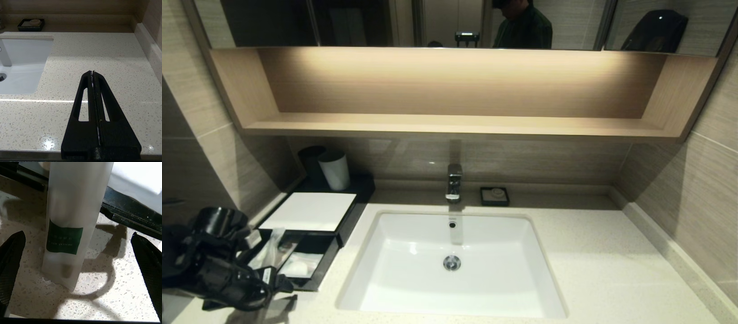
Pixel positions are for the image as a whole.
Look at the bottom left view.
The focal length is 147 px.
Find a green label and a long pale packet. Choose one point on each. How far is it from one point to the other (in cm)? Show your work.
Green label: pixel (64, 239), depth ≈ 10.6 cm
Long pale packet: pixel (67, 227), depth ≈ 9.9 cm
Gap in the image plane ≈ 0.8 cm
Depth gap = 10.6 − 9.9 = 0.7 cm
Distance = √(gap in the image plane² + depth gap²) = √(0.8² + 0.7²) = 1.1 cm
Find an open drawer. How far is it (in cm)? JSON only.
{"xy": [147, 222], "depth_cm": 13.1}
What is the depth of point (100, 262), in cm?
15.9
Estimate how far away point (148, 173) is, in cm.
11.0
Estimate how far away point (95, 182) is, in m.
0.08
